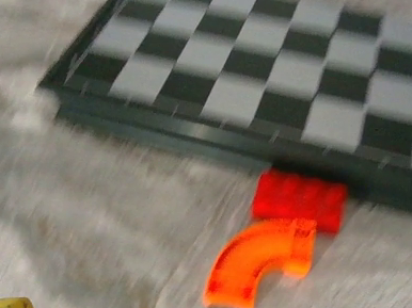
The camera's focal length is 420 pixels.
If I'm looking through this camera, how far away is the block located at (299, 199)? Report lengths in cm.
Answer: 29.5 cm.
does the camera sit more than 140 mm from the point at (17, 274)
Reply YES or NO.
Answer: YES.
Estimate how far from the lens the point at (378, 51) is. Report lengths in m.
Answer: 0.344 m.
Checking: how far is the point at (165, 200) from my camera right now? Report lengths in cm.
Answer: 32.5 cm.
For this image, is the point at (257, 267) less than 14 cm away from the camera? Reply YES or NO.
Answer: NO.
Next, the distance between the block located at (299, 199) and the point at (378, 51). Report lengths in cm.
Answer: 15.2 cm.
